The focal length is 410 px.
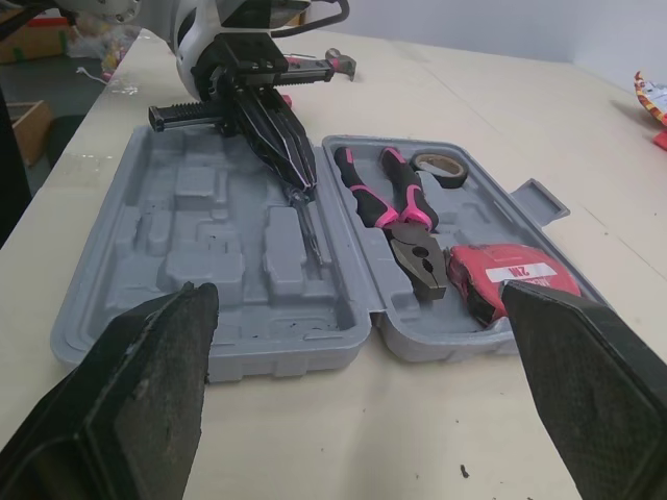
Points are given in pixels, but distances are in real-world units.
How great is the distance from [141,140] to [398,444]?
9.16 inches

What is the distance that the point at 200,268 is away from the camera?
185 mm

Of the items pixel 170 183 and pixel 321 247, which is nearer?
pixel 321 247

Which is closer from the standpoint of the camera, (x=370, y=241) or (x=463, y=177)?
(x=370, y=241)

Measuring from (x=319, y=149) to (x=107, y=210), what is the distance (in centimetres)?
14.4

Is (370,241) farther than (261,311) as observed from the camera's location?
Yes

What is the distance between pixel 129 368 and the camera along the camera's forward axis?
6.0 centimetres

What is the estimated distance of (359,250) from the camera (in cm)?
21.3

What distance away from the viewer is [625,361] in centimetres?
6.1

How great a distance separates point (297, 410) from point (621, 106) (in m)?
0.71

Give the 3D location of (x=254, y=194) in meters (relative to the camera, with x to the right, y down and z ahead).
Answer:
(-0.048, -0.035, 0.252)

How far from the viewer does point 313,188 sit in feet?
0.80

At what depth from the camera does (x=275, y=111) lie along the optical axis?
250 millimetres

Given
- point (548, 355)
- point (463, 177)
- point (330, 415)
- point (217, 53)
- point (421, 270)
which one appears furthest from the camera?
point (463, 177)

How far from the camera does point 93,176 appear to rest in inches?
10.27

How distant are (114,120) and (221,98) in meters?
0.13

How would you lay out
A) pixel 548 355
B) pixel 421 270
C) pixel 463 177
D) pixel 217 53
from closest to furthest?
pixel 548 355, pixel 421 270, pixel 217 53, pixel 463 177

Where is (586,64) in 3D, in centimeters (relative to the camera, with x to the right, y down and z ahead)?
(50.3, -37.1, 80.0)

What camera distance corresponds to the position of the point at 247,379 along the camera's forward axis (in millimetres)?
167

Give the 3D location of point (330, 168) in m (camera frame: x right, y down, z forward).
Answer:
(-0.002, -0.056, 0.276)

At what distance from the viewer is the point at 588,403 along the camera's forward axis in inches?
2.67

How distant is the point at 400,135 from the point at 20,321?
0.33 metres

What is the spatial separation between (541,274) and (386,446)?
120 mm
